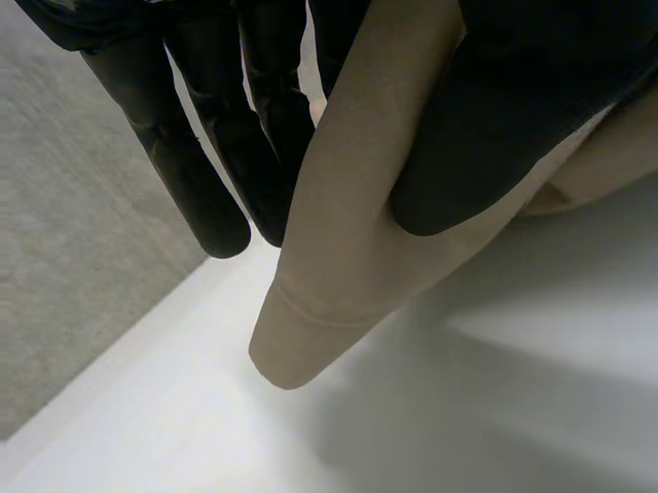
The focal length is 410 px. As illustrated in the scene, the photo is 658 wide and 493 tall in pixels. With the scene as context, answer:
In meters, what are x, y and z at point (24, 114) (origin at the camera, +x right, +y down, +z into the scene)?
(-0.368, -0.163, 0.482)

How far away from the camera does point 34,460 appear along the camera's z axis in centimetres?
35.2

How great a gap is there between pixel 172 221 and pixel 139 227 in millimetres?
44

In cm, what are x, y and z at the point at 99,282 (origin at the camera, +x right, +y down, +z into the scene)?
(-30.1, 4.3, 52.3)

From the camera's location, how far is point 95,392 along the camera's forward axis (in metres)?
0.405

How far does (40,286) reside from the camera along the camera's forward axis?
0.489m

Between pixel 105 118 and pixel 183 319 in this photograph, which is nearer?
pixel 183 319

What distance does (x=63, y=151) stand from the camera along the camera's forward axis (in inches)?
19.78

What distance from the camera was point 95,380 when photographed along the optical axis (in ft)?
1.443

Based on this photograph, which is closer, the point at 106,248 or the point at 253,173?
the point at 253,173

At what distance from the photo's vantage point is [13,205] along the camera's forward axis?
0.476 metres

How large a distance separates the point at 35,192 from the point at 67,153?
61 mm

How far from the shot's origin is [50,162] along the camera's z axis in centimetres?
49.5

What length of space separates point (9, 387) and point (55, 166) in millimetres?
270

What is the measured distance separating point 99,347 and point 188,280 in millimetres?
140

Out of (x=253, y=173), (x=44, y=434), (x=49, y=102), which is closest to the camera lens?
(x=253, y=173)

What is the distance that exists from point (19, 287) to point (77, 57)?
0.298 metres

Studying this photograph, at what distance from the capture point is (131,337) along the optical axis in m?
0.498

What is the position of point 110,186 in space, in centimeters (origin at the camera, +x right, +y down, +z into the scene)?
(-29.0, -8.4, 53.1)

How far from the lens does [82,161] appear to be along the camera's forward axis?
1.686 feet

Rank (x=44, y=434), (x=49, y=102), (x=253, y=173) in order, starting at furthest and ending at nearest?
(x=49, y=102) → (x=44, y=434) → (x=253, y=173)

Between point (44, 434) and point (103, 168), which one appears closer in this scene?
point (44, 434)

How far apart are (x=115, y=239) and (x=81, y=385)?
0.608ft
